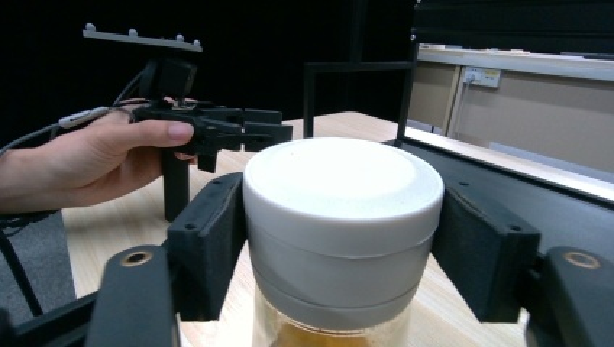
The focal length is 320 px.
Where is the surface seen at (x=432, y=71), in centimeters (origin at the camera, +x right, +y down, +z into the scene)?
(65.4, -53.2, 163.4)

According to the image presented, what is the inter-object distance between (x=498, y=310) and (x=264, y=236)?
57 mm

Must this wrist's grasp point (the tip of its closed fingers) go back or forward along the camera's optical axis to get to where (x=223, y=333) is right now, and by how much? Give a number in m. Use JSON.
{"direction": "forward", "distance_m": 0.098}

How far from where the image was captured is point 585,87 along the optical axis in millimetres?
1173

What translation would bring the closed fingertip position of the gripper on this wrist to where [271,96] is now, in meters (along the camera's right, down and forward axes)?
(-0.160, -0.340, 1.245)

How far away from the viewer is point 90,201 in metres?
0.296

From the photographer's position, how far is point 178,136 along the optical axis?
26.8 cm

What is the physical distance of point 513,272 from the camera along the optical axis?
69 millimetres

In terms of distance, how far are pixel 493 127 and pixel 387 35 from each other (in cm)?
65.9

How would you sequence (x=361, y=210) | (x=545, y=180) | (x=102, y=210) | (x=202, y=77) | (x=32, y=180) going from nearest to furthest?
(x=361, y=210)
(x=32, y=180)
(x=102, y=210)
(x=545, y=180)
(x=202, y=77)

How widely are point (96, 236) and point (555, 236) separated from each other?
0.460m

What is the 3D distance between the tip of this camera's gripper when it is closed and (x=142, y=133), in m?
0.214

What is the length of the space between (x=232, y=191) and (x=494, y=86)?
1636 millimetres

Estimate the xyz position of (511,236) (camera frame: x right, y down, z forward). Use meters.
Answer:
(0.044, 0.013, 0.067)

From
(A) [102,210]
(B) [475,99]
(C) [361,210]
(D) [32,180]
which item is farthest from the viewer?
(B) [475,99]

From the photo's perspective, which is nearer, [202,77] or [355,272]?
[355,272]

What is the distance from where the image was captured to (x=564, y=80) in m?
1.215

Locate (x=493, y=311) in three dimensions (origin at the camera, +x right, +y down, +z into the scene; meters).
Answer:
(0.043, 0.032, 0.072)

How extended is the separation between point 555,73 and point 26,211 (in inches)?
62.68

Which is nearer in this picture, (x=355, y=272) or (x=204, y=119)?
(x=355, y=272)

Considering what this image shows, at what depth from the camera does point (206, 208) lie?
77 mm

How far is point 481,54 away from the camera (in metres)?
1.414

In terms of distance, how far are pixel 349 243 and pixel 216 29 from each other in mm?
1231

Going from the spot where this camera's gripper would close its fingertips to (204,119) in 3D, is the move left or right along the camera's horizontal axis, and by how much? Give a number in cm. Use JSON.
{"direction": "left", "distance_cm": 10.1}

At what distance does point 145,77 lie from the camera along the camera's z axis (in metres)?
0.311

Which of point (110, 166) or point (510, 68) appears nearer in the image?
point (110, 166)

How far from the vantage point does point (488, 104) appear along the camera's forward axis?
4.783ft
